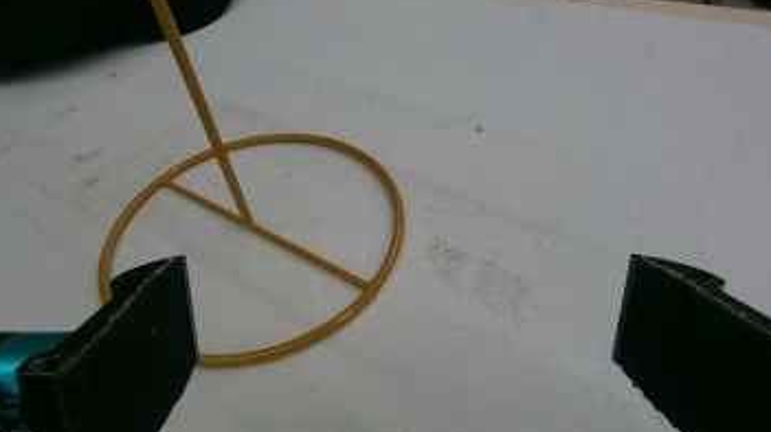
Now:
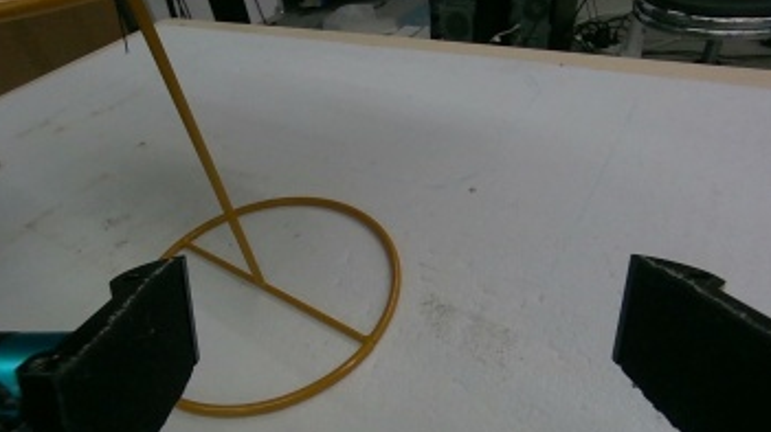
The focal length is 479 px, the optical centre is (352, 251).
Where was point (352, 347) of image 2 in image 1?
[352, 294]
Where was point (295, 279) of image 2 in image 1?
[288, 221]
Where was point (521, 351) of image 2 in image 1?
[536, 300]
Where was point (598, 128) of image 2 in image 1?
[612, 68]
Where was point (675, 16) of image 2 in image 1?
out of view
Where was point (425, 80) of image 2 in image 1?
[424, 13]
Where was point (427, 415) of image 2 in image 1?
[436, 366]
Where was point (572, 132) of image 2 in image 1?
[584, 72]
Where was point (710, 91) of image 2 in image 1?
[731, 31]
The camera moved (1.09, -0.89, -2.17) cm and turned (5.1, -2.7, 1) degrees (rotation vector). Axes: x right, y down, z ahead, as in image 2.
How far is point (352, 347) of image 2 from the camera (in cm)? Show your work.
Match in image 1: (352, 294)
Lens distortion: small
With the camera's turn undone = (352, 294) rotated by (-5.1, 2.7, -1) degrees = (376, 337)
Parallax in x = 376 - 352 = 24 px
Pixels from centre = 376 - 352 = 24 px
Depth = (focal length * move right - pixels from centre * move ahead) / parallax = (479 * 1.09 - 24 * (-2.17)) / 24 = (522.11 - (-52.08)) / 24 = 574.19 / 24 = 23.9 cm
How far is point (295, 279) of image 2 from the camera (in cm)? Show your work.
Match in image 1: (288, 221)
Lens distortion: small
With the camera's turn undone = (288, 221) rotated by (-5.1, 2.7, -1) degrees = (311, 265)
Parallax in x = 311 - 295 = 16 px
Pixels from centre = 311 - 352 = -41 px
Depth = (focal length * move right - pixels from centre * move ahead) / parallax = (479 * 1.09 - (-41) * (-2.17)) / 16 = (522.11 - 88.97) / 16 = 433.14 / 16 = 27.1 cm
